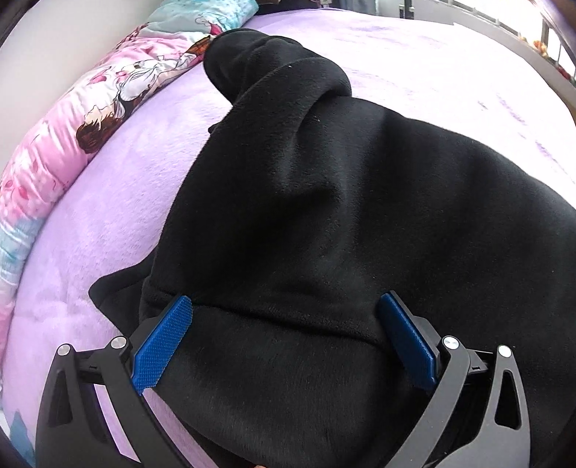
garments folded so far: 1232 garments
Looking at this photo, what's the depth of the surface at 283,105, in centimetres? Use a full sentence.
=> The depth at the surface at 283,105 is 9.1 centimeters.
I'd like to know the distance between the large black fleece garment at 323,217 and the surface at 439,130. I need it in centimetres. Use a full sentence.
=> A string stretched from the large black fleece garment at 323,217 to the surface at 439,130 would measure 10.3 centimeters.
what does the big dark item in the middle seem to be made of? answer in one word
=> fabric
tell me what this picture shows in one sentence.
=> a gripper with two blue-padded fingers is over a crumpled black piece of clothing on a light purple bed cover, with a colorful printed blanket off to the left.
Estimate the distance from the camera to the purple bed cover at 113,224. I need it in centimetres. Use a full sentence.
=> The purple bed cover at 113,224 appears at a camera distance of 23.2 centimeters.
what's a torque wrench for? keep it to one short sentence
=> it tightens bolts or nuts to a set torque.
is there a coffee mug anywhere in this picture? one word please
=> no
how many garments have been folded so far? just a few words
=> 1232 garments
